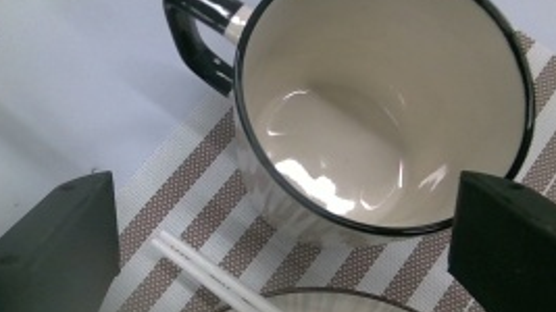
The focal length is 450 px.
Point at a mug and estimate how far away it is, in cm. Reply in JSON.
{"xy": [375, 84], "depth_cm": 21.5}
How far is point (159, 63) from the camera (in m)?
0.238
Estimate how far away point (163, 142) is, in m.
0.228
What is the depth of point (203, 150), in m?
0.226
